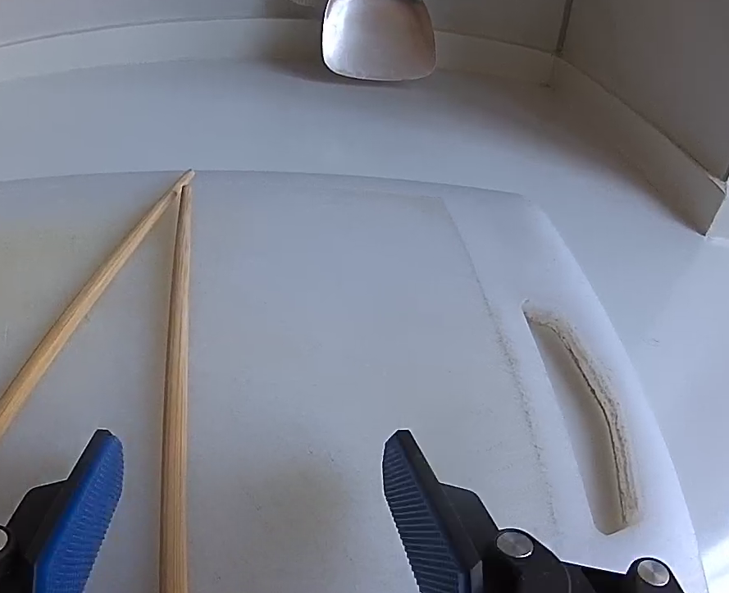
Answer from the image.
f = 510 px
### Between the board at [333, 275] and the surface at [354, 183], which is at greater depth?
surface at [354, 183]

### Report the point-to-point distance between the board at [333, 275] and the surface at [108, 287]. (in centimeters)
8.6

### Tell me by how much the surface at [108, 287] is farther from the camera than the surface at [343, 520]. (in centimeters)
4.7

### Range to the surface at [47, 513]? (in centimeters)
6.9

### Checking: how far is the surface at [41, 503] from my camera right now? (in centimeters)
7.1

